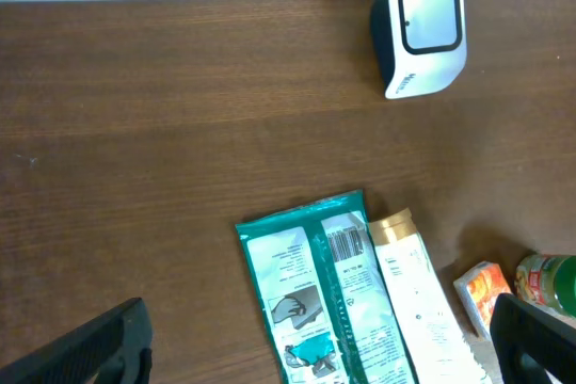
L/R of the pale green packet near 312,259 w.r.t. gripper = Left
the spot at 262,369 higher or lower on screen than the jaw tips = Lower
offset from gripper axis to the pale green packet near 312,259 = Left 12 millimeters and down 150 millimeters
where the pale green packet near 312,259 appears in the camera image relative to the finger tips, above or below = Above
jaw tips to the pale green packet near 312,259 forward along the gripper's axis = 224 millimeters
